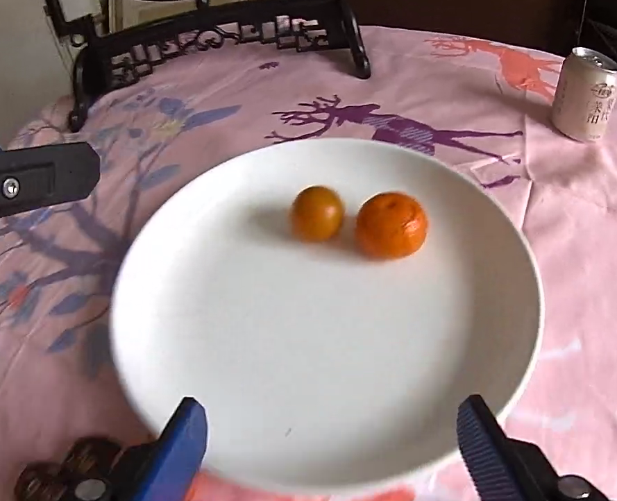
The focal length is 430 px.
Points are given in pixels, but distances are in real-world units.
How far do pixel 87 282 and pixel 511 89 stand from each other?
1.584 ft

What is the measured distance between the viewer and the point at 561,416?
0.637ft

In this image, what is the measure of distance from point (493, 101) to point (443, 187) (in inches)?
8.10

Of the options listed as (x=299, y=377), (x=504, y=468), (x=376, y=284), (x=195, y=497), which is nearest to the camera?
(x=504, y=468)

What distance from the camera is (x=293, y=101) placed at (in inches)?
17.21

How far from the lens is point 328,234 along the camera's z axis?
27.9cm

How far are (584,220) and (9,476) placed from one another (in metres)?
0.455

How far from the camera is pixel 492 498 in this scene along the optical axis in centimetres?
8.1

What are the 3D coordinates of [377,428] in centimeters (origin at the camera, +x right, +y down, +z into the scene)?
(3.5, 9.0, 20.2)

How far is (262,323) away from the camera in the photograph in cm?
25.4

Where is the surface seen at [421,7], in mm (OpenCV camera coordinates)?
(283, -646, 967)

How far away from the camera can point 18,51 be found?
3.455 ft

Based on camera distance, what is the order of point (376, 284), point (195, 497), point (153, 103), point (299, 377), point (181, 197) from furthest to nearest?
point (153, 103), point (181, 197), point (376, 284), point (299, 377), point (195, 497)

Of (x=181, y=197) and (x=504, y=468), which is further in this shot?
(x=181, y=197)

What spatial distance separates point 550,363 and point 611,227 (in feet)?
0.480

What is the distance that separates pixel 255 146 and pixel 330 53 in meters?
0.236

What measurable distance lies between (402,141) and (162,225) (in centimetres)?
21.6

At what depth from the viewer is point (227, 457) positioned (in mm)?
185

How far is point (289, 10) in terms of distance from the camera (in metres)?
0.476

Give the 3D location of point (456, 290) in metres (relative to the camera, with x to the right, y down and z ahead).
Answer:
(0.092, 0.024, 0.253)

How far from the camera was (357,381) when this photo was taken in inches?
8.76

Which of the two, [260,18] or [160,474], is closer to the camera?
[160,474]

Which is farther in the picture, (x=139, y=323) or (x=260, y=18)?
(x=260, y=18)
